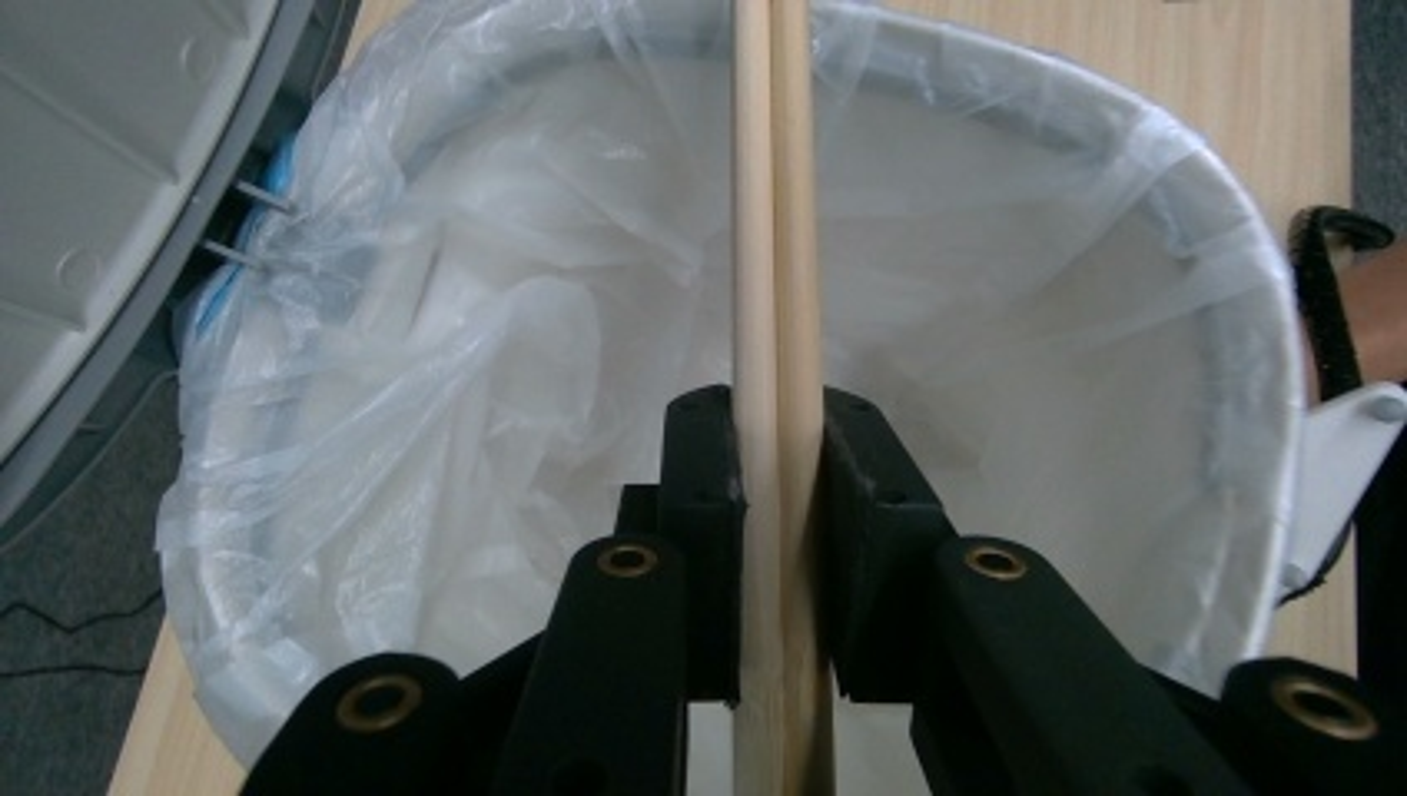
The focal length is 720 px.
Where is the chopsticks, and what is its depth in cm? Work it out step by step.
Pixel: (771, 250)
Endpoints: (736, 398), (822, 397)
Span in pixels = √((822 - 736)² + (398 - 397)²) = 86 px
True span ≈ 1.2 cm
Depth = focal length · true span / span in pixels = 720 · 1.2 / 86 = 10.0 cm
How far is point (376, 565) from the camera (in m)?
0.161
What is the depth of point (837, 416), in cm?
9.8
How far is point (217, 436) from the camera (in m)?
0.151
